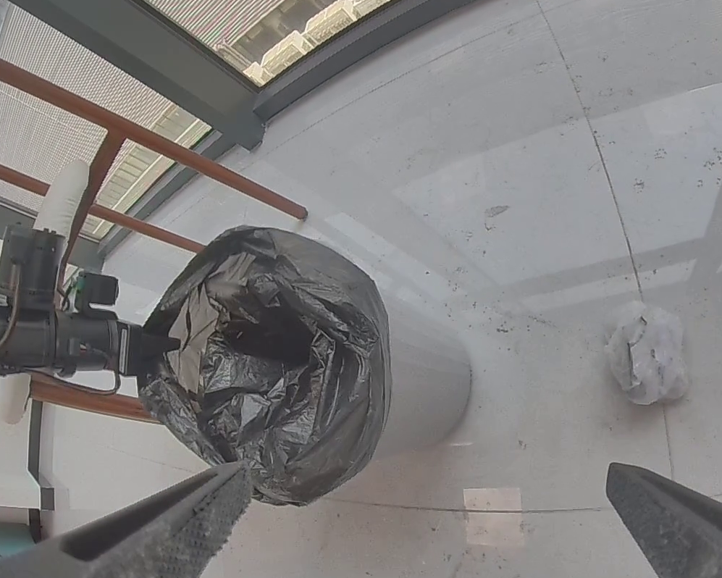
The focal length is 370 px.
Tell me if the point at [487, 12] is beyond 1600 millimeters from the camera. Answer yes or no. No.
At what distance from the camera does the point at [655, 248] appear? Tell me briefly. Close to 354 millimeters.
Check if the point at [686, 406] is closer to camera than the point at [348, 0]. Answer yes or no. Yes.
Please report how much more distance separates the camera from the point at [549, 195] than from the point at [592, 571]. Tell me briefly. Looks like 174 millimeters.
